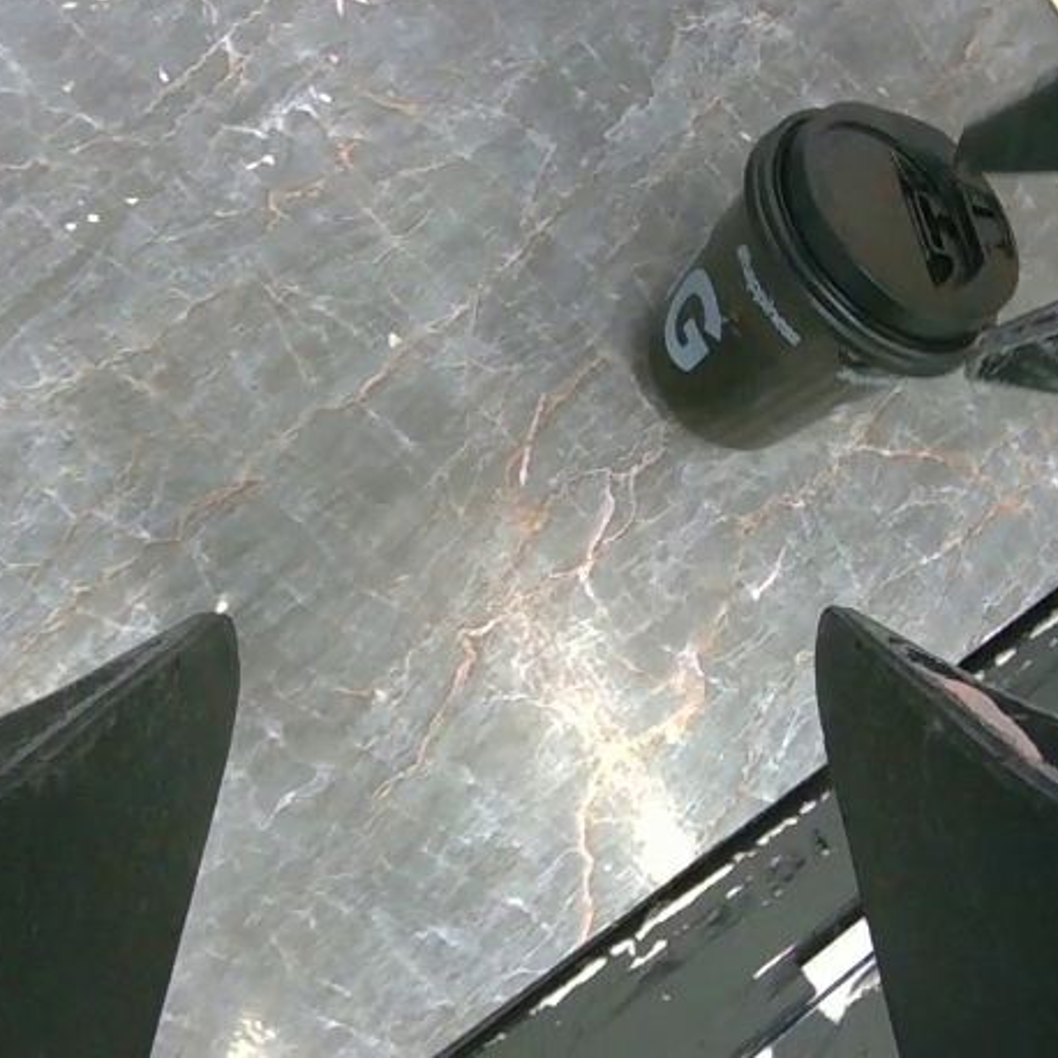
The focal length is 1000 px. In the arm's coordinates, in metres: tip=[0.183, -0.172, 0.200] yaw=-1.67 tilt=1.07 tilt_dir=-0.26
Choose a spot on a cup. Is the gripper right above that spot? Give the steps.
Cup: at (848, 282)
Going straight down, the gripper lands at: (369, 656)
Offset right in the image ≈ 0.113 m
Offset up in the image ≈ 0.097 m
Image right, in the arm's axes = (cos(yaw), sin(yaw)) = (cos(-1.67), sin(-1.67)) = (-0.099, -0.995)
Image up, in the arm's axes = (-sin(yaw), cos(yaw)) = (0.995, -0.099)
Move = offset right × image right + offset up × image up = 0.113 × (-0.099, -0.995) + 0.097 × (0.995, -0.099) = (0.085, -0.122) m
Target = tip + move = (0.183, -0.172) + (0.085, -0.122) = (0.268, -0.294) m
Length of the move = √(0.085² + (-0.122)²) = 0.149 m
Lined up (within 0.02 m)? 0.149 ≥ 0.02, so no
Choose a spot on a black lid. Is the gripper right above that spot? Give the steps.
Black lid: at (897, 215)
Going straight down, the gripper lands at: (369, 656)
Offset right in the image ≈ 0.129 m
Offset up in the image ≈ 0.117 m
Image right, in the arm's axes = (cos(yaw), sin(yaw)) = (cos(-1.67), sin(-1.67)) = (-0.099, -0.995)
Image up, in the arm's axes = (-sin(yaw), cos(yaw)) = (0.995, -0.099)
Move = offset right × image right + offset up × image up = 0.129 × (-0.099, -0.995) + 0.117 × (0.995, -0.099) = (0.104, -0.140) m
Target = tip + move = (0.183, -0.172) + (0.104, -0.140) = (0.287, -0.312) m
Length of the move = √(0.104² + (-0.140)²) = 0.174 m
Lined up (within 0.02 m)? 0.174 ≥ 0.02, so no
